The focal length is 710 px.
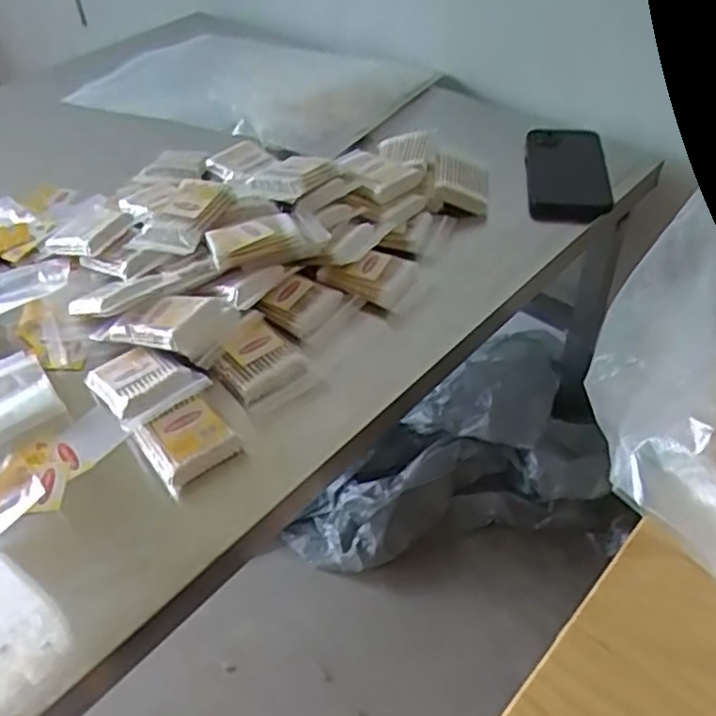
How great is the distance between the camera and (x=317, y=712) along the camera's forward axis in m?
0.838

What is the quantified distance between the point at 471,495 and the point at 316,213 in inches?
19.79

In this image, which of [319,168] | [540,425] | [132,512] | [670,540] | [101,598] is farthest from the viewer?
[540,425]

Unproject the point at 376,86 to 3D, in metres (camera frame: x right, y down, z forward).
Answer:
(0.021, -0.304, 0.795)

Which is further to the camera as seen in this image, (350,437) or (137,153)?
(137,153)

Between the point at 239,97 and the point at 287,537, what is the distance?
570 mm

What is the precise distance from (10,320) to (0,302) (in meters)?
0.022

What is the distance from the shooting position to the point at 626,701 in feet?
1.016

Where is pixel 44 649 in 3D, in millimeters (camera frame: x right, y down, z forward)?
(-178, 166, 402)

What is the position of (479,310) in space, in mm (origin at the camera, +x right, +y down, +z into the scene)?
(99, -38, 573)

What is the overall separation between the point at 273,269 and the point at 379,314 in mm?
93

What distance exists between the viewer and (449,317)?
571 mm

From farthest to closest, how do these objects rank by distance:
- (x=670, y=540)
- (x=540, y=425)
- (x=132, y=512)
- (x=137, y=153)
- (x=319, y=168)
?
(x=540, y=425) > (x=137, y=153) > (x=319, y=168) > (x=132, y=512) > (x=670, y=540)

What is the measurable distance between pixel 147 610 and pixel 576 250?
1.555ft

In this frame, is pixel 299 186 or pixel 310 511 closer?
pixel 299 186

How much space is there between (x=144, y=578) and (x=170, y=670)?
18.40 inches

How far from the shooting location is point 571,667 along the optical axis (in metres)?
0.321

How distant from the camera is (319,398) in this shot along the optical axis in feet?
1.723

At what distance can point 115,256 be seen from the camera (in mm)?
605

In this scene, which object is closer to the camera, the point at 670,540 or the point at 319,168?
the point at 670,540

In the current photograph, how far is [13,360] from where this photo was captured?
1.829 feet

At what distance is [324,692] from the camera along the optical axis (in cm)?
83.0

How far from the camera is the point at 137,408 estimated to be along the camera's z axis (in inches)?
19.23
